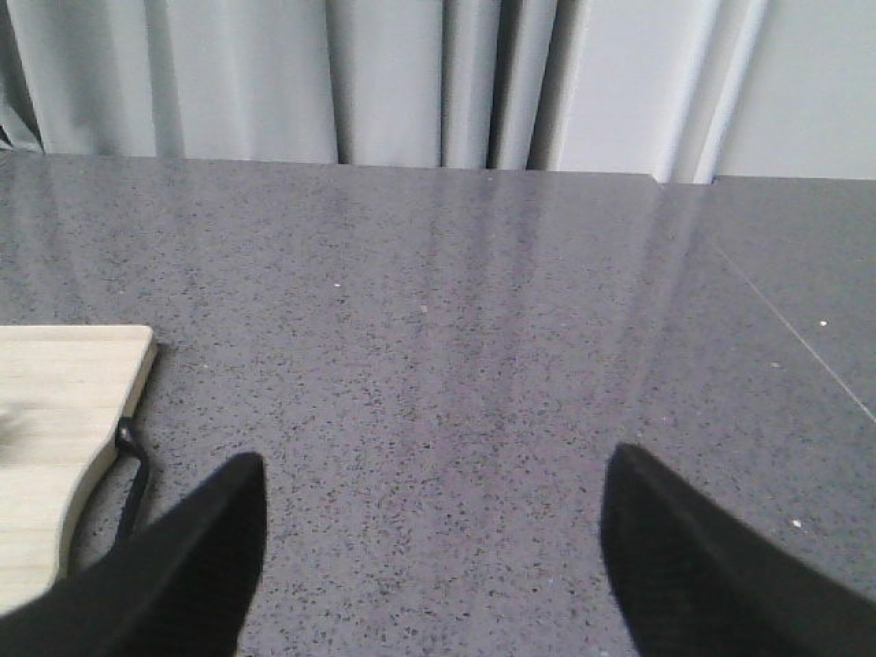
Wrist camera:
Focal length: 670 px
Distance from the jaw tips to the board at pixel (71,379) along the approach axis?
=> That'd be 9.8 inches.
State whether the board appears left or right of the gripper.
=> That's left.
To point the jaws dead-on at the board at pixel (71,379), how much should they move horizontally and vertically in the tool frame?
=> Move the gripper 8.2 inches to the left and 3.9 inches down.
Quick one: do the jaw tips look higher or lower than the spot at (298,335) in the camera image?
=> In the camera image, the jaw tips appear lower than the spot at (298,335).
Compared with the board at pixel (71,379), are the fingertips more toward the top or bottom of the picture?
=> The fingertips are closer to the bottom edge than the board at pixel (71,379).
